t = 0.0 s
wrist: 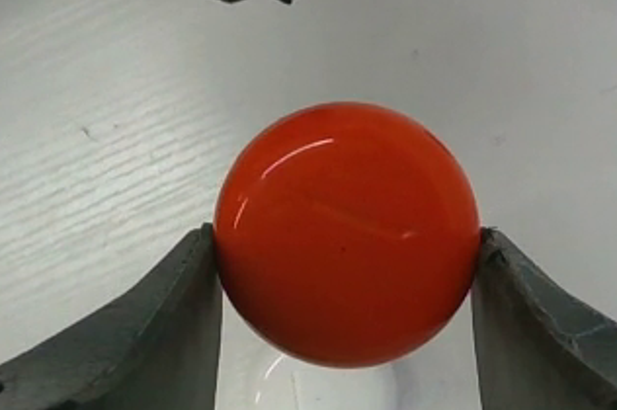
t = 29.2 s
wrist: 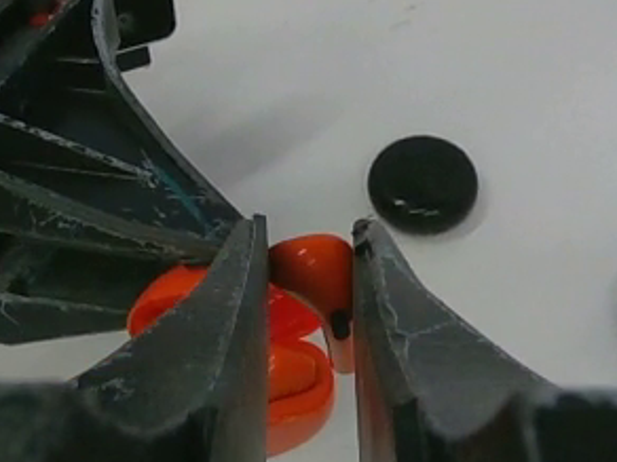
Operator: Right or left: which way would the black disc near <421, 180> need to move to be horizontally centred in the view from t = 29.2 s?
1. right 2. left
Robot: 2
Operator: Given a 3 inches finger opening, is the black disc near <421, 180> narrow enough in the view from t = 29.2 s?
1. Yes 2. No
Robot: 1
